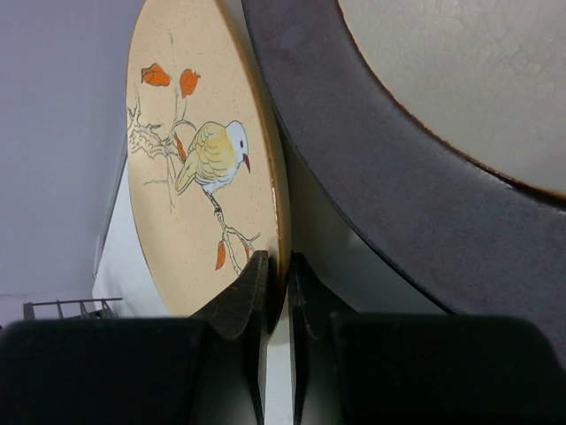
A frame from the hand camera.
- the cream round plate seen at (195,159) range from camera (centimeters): 20.3
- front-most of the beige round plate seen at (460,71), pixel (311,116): beige round plate seen at (460,71)
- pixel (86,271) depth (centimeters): 75.3
